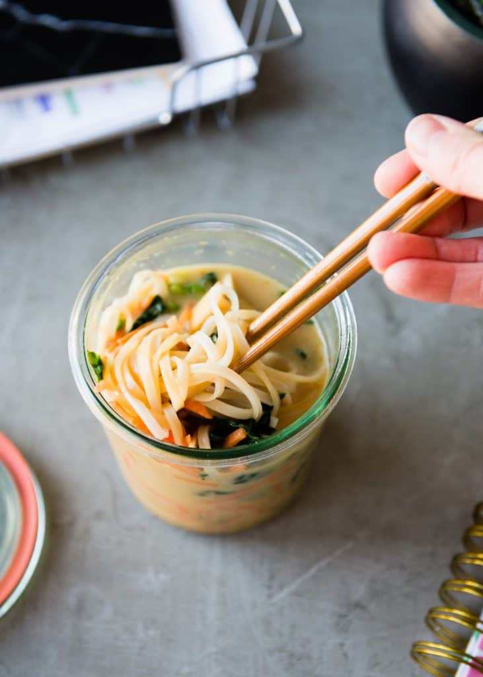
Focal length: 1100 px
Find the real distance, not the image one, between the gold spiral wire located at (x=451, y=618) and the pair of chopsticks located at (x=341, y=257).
16.3 cm
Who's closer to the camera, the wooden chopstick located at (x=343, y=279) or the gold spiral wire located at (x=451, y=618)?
the wooden chopstick
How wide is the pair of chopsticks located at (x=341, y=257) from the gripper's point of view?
1.3 cm
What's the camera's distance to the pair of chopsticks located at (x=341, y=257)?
38.6 cm
